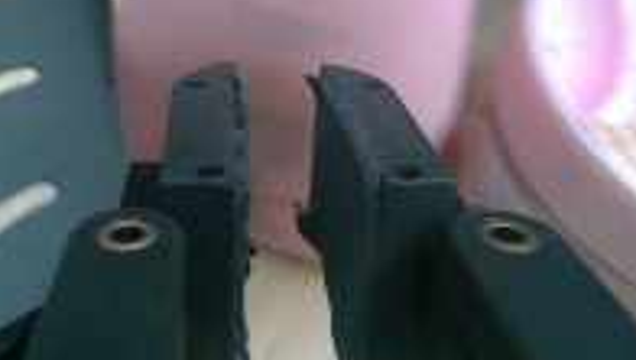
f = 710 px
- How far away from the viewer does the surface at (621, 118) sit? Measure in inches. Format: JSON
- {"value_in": 5.6}
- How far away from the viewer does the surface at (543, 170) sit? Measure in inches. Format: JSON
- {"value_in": 5.9}
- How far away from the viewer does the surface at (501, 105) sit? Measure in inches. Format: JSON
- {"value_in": 6.2}
